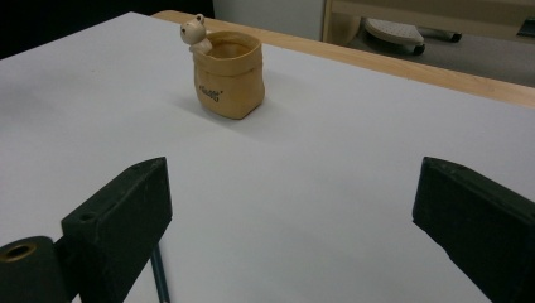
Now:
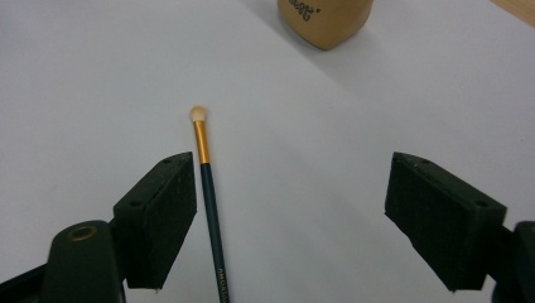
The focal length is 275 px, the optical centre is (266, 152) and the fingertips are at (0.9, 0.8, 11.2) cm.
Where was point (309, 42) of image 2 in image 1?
[226, 116]
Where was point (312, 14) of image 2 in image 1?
[219, 96]
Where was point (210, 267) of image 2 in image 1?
[155, 297]
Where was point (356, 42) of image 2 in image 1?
[263, 109]
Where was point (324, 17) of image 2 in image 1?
[227, 95]
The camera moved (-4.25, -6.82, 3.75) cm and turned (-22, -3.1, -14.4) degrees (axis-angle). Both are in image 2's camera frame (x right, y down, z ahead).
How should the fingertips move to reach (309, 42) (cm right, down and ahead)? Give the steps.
Match in image 1: (226, 116)
Lens distortion: small
Without the rotation = (226, 116) rotated by (22, 3.1, 14.4) degrees = (263, -10)
Disparity in y = -10 - 42 = -52 px
Pixels from centre = -10 - 152 = -162 px
Depth = (focal length * move down - pixels from centre * move ahead) / disparity = (275 * (-6.82) - (-162) * 3.75) / (-52) = (-1875.5 - (-607.5)) / (-52) = -1268 / (-52) = 24.4 cm
Right of the camera = (x - centre x) * depth / focal length = (309 - 266) * 24.4 / 275 = 3.8 cm
Down from the camera = (y - centre y) * depth / focal length = (42 - 152) * 24.4 / 275 = -9.8 cm
Offset = (right, down, depth) - fingertips = (3.8, -9.8, 24.4) - (0.9, 0.8, 11.2) = (2.9, -10.6, 13.2) cm
Between the fingers? no
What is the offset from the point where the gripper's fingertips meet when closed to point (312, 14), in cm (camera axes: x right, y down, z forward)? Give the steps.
Match in image 1: (219, 96)
Lens distortion: small
Without the rotation = (219, 96) rotated by (22, 3.1, 14.4) degrees = (260, -39)
Disparity in y = -39 - 14 = -53 px
Pixels from centre = -39 - 152 = -191 px
Depth = (focal length * move down - pixels from centre * move ahead) / disparity = (275 * (-6.82) - (-191) * 3.75) / (-53) = (-1875.5 - (-716.25)) / (-53) = -1159.25 / (-53) = 21.9 cm
Right of the camera = (x - centre x) * depth / focal length = (312 - 266) * 21.9 / 275 = 3.7 cm
Down from the camera = (y - centre y) * depth / focal length = (14 - 152) * 21.9 / 275 = -11.0 cm
Offset = (right, down, depth) - fingertips = (3.7, -11.0, 21.9) - (0.9, 0.8, 11.2) = (2.8, -11.8, 10.7) cm
Between the fingers? no
